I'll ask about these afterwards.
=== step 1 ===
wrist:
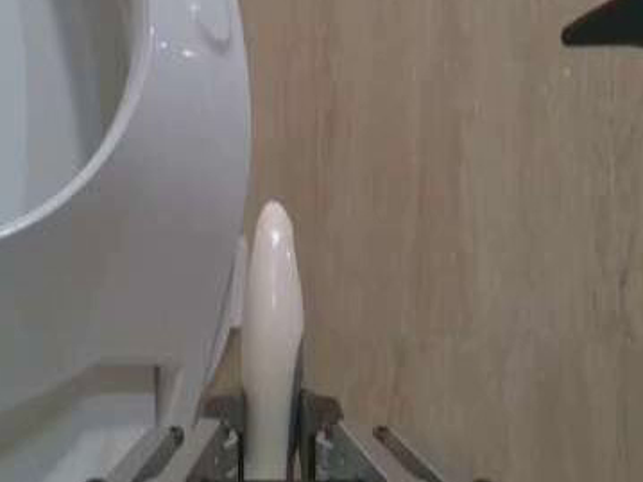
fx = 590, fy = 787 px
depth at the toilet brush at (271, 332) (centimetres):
18.1
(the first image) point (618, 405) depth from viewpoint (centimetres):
50.1
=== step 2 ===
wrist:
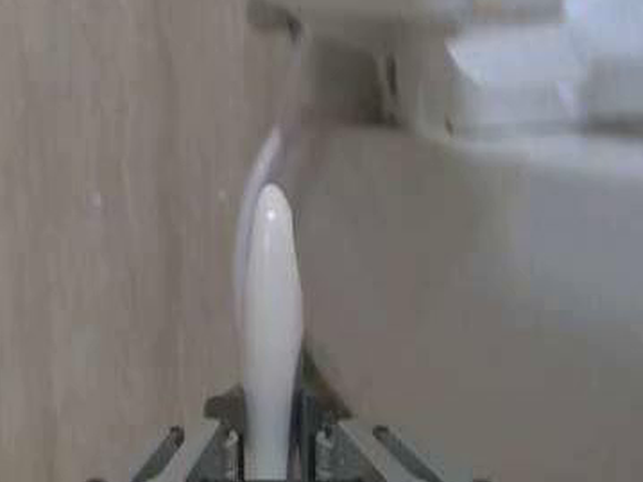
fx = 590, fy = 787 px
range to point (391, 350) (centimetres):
41.7
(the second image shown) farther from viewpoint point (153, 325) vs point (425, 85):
point (153, 325)
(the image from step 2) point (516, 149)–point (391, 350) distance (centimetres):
14.6
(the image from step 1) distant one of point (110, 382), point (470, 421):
point (470, 421)
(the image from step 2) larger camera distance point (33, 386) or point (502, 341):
point (33, 386)
